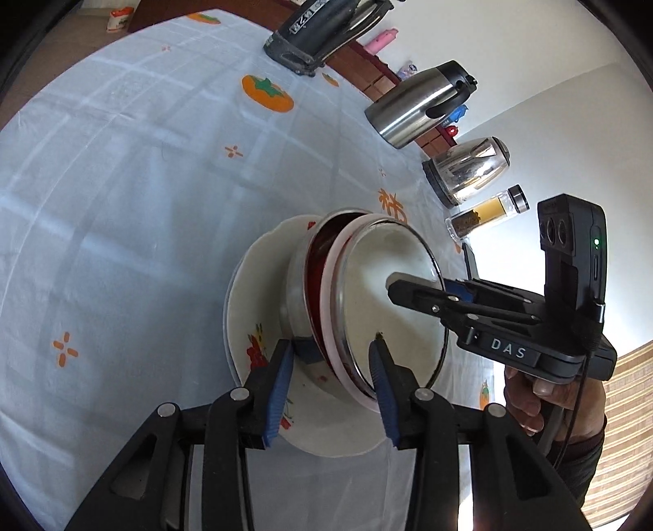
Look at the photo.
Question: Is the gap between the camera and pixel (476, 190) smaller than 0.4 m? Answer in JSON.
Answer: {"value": false}

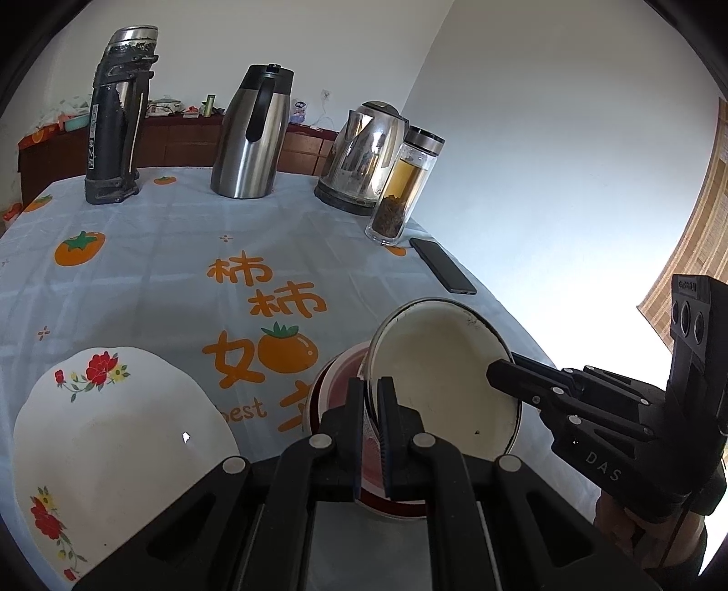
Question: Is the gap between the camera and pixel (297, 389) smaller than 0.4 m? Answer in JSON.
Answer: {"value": true}

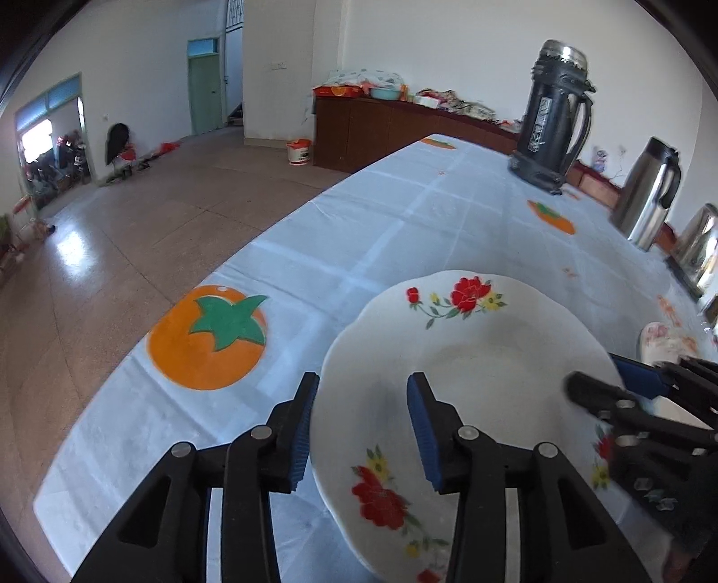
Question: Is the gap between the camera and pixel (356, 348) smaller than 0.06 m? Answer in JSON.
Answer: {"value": false}

